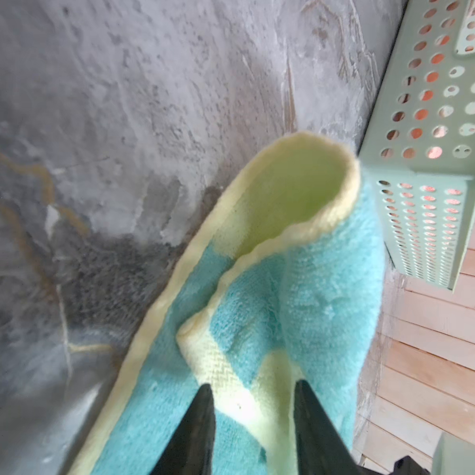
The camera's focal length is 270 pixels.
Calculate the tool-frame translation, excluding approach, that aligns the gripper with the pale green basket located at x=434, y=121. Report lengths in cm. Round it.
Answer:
right: 13 cm and up: 8 cm
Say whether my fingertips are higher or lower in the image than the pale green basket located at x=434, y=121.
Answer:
lower
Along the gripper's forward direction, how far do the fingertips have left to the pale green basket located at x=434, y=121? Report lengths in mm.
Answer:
139 mm
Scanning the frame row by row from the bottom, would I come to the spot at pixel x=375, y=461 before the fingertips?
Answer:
yes
